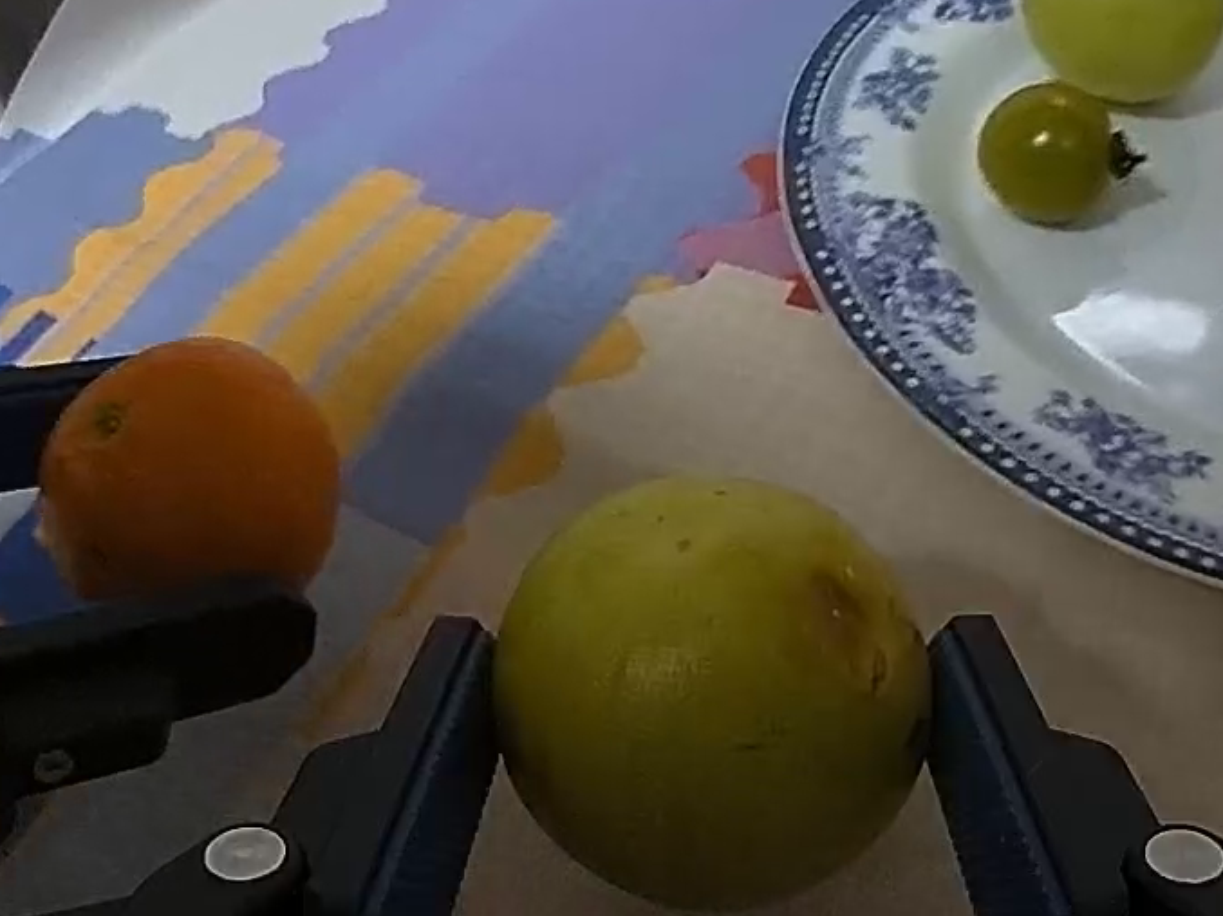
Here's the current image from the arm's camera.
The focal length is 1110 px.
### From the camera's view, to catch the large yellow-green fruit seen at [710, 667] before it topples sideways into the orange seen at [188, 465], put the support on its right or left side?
left

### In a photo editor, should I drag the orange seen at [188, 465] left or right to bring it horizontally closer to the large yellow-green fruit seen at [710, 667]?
right

